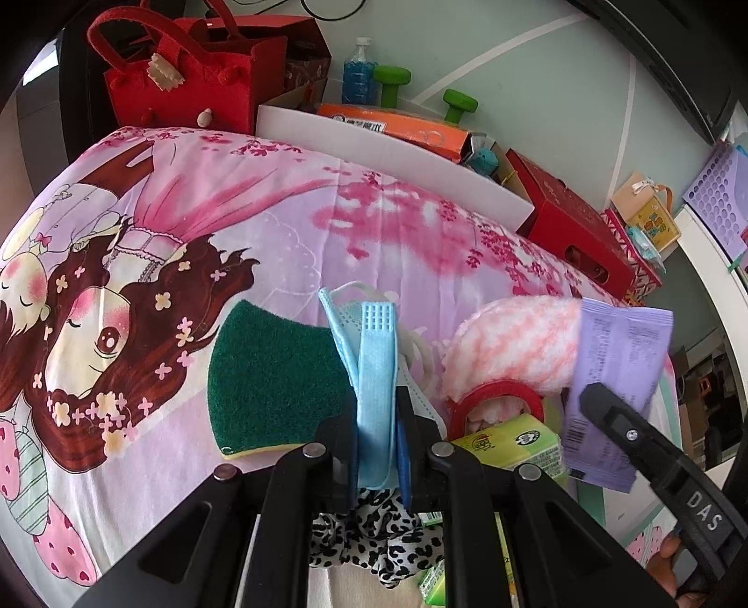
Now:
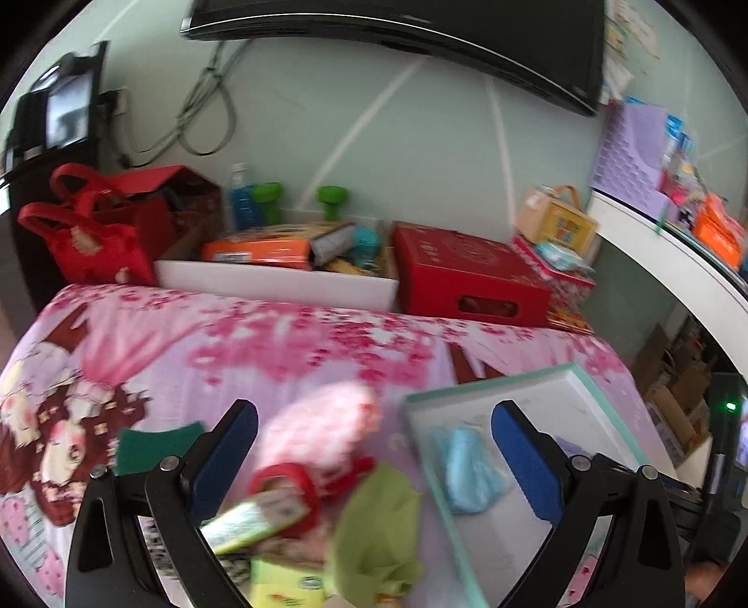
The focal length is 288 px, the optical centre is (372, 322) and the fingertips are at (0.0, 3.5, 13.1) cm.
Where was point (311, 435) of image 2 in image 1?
[551, 351]
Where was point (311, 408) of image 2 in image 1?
[544, 318]
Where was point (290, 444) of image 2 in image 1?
[525, 356]
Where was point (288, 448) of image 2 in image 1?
[523, 360]
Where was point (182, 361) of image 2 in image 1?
[307, 219]
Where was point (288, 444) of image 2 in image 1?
[524, 356]
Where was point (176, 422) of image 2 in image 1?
[309, 300]
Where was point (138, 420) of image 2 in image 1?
[238, 290]
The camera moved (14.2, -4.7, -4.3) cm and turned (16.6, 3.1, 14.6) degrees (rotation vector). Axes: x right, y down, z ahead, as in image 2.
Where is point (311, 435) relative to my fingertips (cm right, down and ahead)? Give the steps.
In image 1: (551, 351)
Lens distortion: too large to triangulate
Depth by eye ≈ 17.9 cm
Right of the camera ≈ -4.1 cm
Down from the camera ≈ 7.6 cm
Offset = (right, down, depth) - fingertips = (-4.1, 7.6, 17.9) - (0.0, 3.5, 13.1) = (-4.1, 4.1, 4.8) cm
If I closed now, would that point be between the fingertips? no
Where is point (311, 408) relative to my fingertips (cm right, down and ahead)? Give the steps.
In image 1: (544, 318)
Lens distortion: too large to triangulate
Depth by eye ≈ 19.2 cm
Right of the camera ≈ -4.3 cm
Down from the camera ≈ 6.0 cm
Offset = (right, down, depth) - fingertips = (-4.3, 6.0, 19.2) - (0.0, 3.5, 13.1) = (-4.3, 2.5, 6.1) cm
If I closed now, would that point be between the fingertips? no
